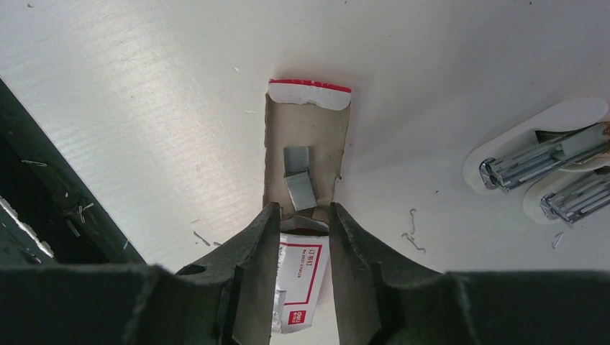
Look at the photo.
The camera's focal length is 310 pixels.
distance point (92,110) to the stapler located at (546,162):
22 cm
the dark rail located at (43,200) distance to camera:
17 cm
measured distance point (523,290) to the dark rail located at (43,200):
22 cm
